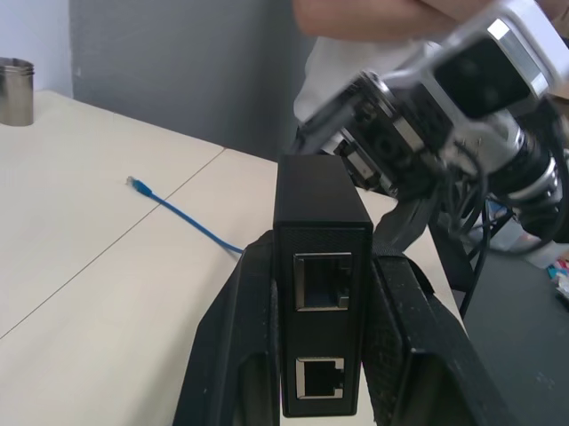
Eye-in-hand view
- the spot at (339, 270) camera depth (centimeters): 7.4
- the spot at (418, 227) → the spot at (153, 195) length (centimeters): 33.8
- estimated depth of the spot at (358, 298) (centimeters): 7.5
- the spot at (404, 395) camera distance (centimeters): 6.2
